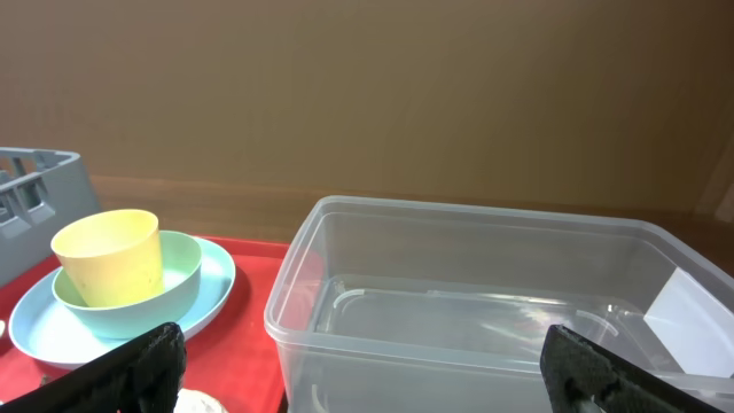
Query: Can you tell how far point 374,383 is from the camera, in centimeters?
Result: The estimated depth of point 374,383 from the camera is 22.1 cm.
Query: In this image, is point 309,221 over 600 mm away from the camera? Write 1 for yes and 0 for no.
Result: 0
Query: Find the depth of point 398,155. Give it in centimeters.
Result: Point 398,155 has a depth from the camera of 58.2 cm.
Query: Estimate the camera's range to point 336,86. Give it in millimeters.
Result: Looking through the camera, point 336,86 is about 545 mm away.
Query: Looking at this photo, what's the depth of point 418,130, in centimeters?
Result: Point 418,130 sits 56.2 cm from the camera.
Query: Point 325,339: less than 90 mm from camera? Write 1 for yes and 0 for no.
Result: 0
